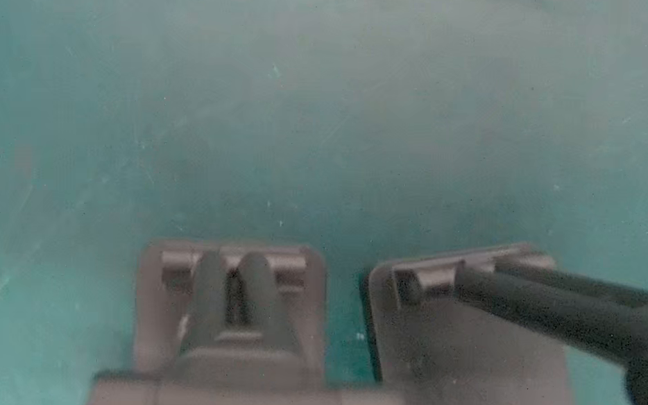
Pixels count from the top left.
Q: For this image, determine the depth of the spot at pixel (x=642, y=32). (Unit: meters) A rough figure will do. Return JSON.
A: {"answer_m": 0.24}
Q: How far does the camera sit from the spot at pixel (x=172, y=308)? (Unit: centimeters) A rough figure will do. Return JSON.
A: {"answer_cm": 16}
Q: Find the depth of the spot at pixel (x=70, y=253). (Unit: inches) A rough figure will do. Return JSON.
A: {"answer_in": 6}
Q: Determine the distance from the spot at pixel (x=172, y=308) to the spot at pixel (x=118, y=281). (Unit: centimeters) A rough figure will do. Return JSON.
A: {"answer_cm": 2}
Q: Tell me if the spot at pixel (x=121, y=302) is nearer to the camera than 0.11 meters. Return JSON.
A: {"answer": false}
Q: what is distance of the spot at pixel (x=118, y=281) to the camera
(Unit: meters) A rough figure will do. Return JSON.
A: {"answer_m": 0.16}
